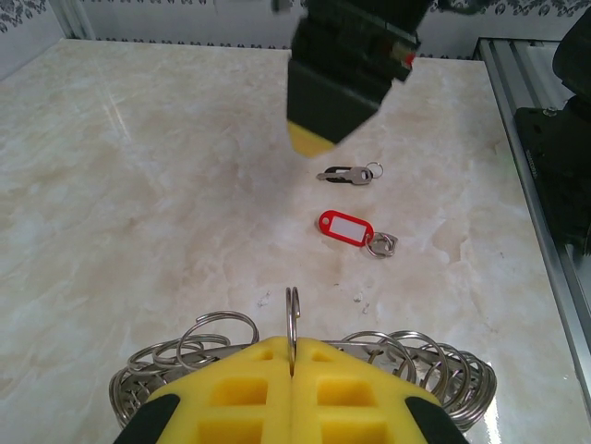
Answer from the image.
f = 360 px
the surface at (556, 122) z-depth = 13.3 in
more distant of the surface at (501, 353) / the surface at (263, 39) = The surface at (263, 39)
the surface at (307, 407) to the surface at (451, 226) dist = 11.7 in
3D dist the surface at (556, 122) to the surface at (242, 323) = 13.4 in
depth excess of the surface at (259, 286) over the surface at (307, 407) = 9.0 in
